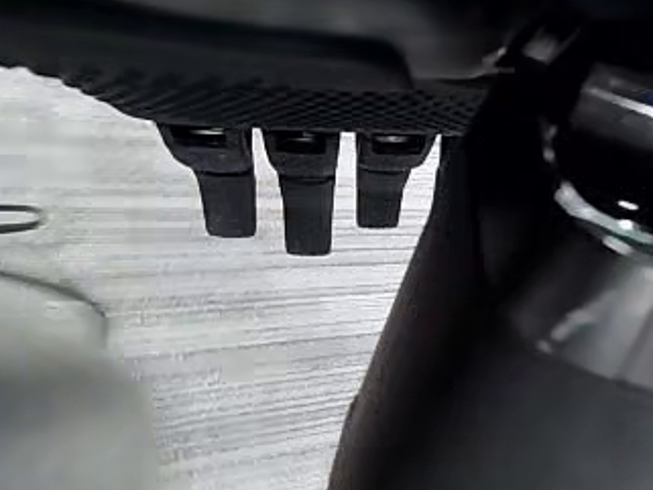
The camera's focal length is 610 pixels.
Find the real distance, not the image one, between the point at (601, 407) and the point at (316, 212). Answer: 5.2 in
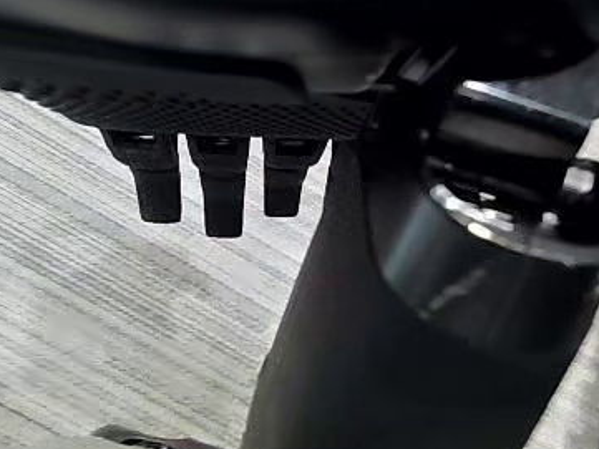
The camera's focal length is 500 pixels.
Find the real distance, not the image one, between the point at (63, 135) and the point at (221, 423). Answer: 15.2 in
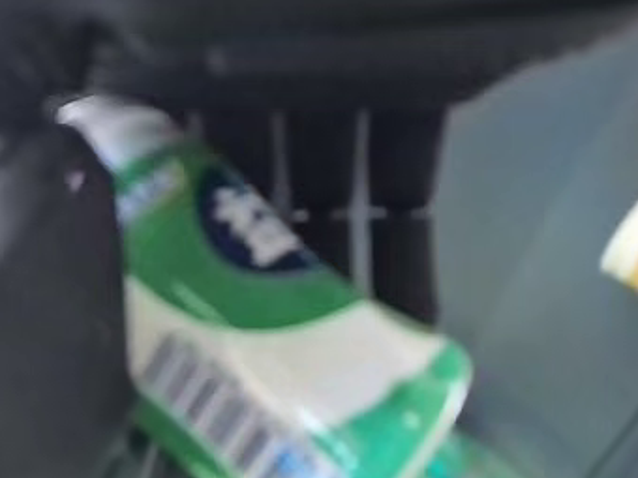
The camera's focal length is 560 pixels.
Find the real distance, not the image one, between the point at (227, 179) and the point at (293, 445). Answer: 1.7 in
